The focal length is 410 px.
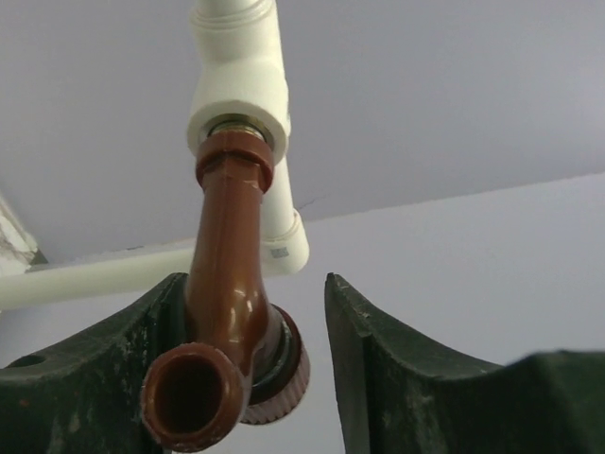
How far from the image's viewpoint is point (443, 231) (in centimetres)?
56.7

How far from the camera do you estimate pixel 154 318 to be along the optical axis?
0.327 ft

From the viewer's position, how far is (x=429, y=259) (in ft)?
1.76

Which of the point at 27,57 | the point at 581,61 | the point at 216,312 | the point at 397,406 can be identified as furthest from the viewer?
the point at 581,61

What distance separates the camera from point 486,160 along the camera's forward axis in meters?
0.58

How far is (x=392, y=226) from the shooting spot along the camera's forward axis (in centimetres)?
58.5

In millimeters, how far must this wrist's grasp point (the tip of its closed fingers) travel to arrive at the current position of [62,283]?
208

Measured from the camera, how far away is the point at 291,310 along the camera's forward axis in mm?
498

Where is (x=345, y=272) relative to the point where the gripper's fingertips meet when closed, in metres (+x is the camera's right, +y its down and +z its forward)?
(0.071, 0.040, 0.388)

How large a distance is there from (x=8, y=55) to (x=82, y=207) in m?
0.21

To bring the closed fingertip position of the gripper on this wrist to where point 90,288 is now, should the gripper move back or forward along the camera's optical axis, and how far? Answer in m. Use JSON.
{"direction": "forward", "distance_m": 0.135}

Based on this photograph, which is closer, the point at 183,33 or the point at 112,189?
the point at 183,33

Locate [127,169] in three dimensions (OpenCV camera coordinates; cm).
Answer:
(-23.2, -7.6, 52.6)

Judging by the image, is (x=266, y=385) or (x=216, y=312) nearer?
(x=216, y=312)

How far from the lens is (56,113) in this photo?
0.47 meters

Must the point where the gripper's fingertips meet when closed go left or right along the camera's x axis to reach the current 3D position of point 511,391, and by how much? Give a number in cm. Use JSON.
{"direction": "right", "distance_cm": 3.6}

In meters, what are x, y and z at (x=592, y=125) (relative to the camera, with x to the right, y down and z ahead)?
(0.379, -0.133, 0.561)

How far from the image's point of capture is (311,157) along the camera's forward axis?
0.55 meters

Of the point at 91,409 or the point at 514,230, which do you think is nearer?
the point at 91,409

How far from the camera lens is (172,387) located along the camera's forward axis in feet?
0.27

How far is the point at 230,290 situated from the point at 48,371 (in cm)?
4.5

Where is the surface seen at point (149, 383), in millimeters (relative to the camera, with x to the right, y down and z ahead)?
(-31, 31, 80)

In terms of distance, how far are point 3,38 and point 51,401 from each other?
514mm

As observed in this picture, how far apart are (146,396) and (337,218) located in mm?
542

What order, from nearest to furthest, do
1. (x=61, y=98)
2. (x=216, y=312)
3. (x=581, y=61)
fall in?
(x=216, y=312) < (x=61, y=98) < (x=581, y=61)

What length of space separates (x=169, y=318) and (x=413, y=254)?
46.9 centimetres

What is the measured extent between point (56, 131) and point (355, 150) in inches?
14.96
